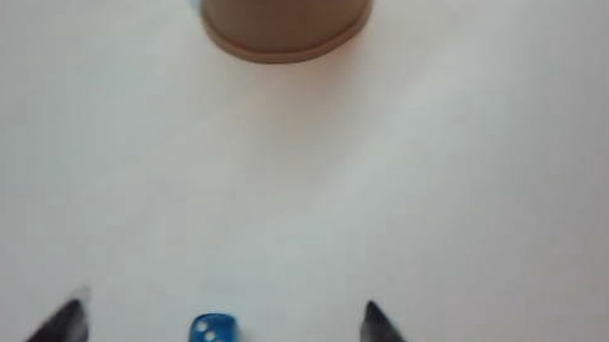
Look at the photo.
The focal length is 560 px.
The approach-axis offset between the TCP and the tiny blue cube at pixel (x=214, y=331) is 3.5 centimeters.
